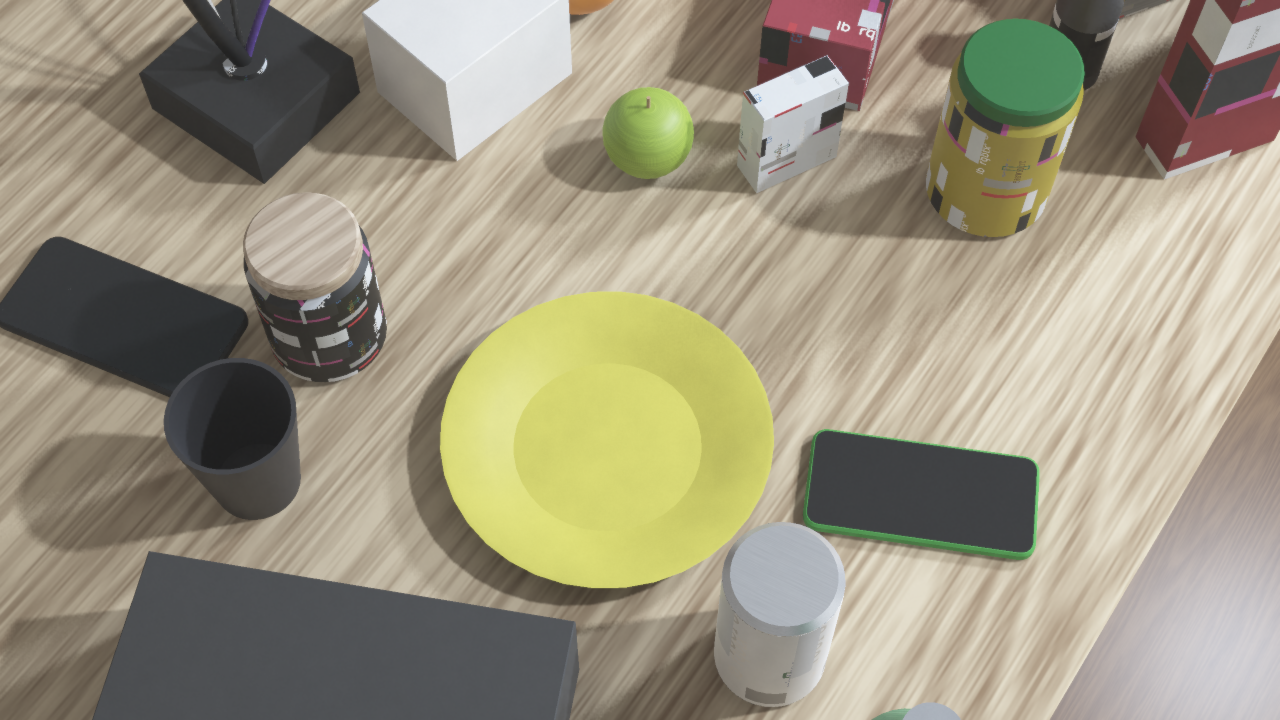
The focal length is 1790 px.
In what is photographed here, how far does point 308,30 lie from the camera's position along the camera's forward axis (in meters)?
1.242

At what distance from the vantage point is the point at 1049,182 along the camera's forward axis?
1.171 metres

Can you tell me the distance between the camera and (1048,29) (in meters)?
1.124

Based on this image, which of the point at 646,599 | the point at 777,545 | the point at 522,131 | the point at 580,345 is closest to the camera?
the point at 777,545

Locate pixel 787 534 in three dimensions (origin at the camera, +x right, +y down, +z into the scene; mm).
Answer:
(80, 94, 967)

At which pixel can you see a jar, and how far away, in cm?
(1004, 127), 110.6 cm

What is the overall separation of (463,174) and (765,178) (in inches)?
8.18

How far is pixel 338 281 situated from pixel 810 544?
32.3cm

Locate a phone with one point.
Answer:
(119,316)

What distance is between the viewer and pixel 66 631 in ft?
3.504

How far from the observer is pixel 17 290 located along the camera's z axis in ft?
3.861

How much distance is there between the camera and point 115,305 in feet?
3.843

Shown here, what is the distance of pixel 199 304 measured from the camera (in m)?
1.172

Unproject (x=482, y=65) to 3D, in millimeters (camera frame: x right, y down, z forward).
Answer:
(-104, -195, 1183)

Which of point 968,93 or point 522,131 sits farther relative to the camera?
point 522,131

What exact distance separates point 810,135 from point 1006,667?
37.5 cm

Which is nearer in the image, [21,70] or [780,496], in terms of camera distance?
[780,496]

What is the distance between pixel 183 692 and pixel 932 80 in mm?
667

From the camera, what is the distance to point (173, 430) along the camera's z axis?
3.428ft
